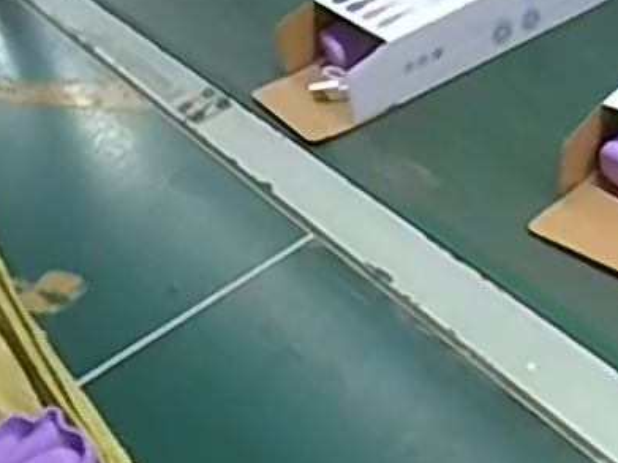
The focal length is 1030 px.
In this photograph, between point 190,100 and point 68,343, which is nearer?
point 68,343

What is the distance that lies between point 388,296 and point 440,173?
0.103m

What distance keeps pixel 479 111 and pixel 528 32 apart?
8.3 centimetres

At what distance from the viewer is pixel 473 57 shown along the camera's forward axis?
684 mm

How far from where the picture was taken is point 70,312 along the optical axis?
0.606m

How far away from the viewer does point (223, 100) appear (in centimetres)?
72.4

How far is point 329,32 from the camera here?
715 mm

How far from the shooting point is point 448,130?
0.647m

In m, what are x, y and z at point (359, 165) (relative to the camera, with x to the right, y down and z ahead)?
(0.031, -0.041, 0.638)

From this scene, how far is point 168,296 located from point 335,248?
99mm

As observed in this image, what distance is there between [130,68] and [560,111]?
33.0 cm

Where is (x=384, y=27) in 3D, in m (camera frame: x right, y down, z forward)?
(0.049, -0.130, 0.661)

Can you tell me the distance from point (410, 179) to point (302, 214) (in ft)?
0.222

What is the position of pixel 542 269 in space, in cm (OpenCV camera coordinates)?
(12.3, 2.0, 53.8)

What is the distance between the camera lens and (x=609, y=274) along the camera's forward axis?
1.719ft

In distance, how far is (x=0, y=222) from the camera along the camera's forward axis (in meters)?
0.681

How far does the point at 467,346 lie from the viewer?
0.510 metres

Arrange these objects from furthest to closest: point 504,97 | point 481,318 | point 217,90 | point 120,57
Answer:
1. point 120,57
2. point 217,90
3. point 504,97
4. point 481,318

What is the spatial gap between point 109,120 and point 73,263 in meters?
0.144

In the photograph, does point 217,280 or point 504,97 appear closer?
point 217,280

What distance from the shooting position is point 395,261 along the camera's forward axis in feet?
1.854

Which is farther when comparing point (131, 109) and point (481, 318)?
point (131, 109)

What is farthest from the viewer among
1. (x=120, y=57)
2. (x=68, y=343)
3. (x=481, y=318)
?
(x=120, y=57)
